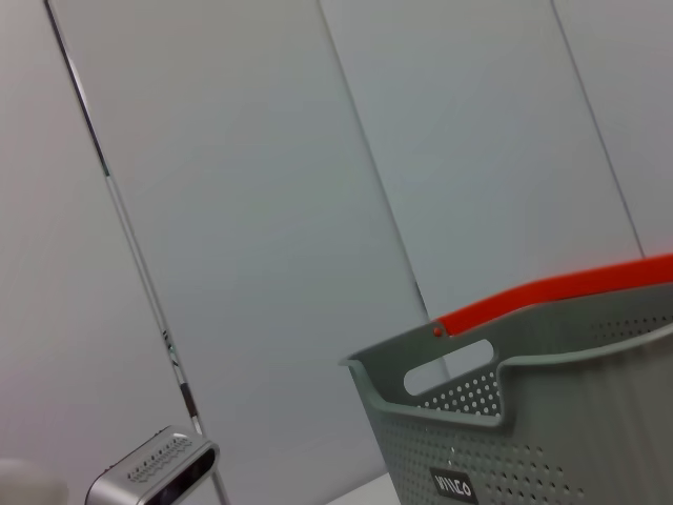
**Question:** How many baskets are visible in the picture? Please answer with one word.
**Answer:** One

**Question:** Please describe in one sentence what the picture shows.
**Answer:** The picture shows a tilted view of a grey perforated basket with an orange-red strip along its rim and a silver device with a dark front, set against pale wall panels.

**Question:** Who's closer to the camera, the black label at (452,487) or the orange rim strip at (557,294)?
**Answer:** black label

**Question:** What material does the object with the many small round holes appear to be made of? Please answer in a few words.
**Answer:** Molded plastic

